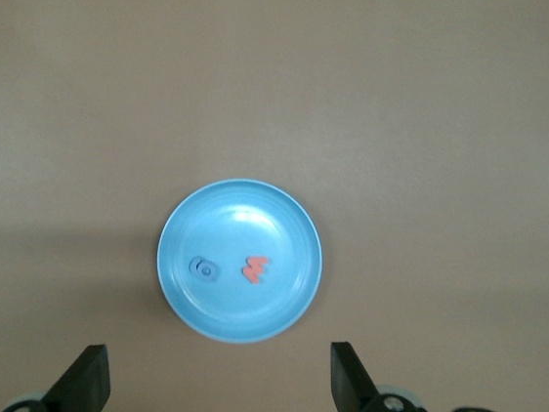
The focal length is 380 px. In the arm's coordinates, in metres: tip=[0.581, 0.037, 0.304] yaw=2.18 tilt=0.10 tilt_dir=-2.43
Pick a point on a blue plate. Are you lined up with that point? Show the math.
Blue plate: at (239, 255)
Going straight down, the gripper lands at: (236, 253)
Gap right in the picture ≈ 0.004 m
Gap up in the picture ≈ -0.001 m
Picture right, in the arm's axes = (cos(yaw), sin(yaw)) = (cos(2.18), sin(2.18)) = (-0.572, 0.820)
Picture up, in the arm's axes = (-sin(yaw), cos(yaw)) = (-0.820, -0.572)
Move = gap right × picture right + gap up × picture up = 0.004 × (-0.572, 0.820) + (-0.001) × (-0.820, -0.572) = (-0.001, 0.004) m
Target = tip + move = (0.581, 0.037) + (-0.001, 0.004) = (0.580, 0.041) m
Distance to move = √((-0.001)² + 0.004²) = 0.004 m
Lined up (within 0.02 m)? 0.004 < 0.02, so yes
